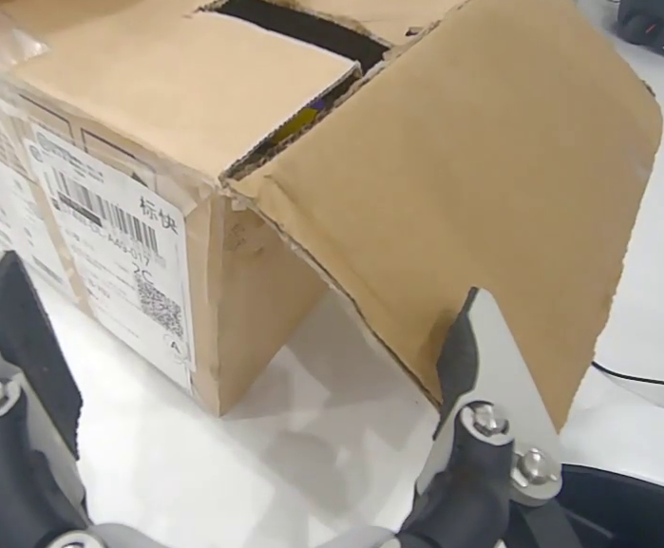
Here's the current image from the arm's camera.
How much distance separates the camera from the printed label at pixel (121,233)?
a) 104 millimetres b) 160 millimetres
b
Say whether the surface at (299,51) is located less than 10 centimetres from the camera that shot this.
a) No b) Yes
a
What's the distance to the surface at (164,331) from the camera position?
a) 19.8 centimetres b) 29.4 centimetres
a
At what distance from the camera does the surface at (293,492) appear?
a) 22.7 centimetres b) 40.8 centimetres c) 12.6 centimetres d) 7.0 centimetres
a
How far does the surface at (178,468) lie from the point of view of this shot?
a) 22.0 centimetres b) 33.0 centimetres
a
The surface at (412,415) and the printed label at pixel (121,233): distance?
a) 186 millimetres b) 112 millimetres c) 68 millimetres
a
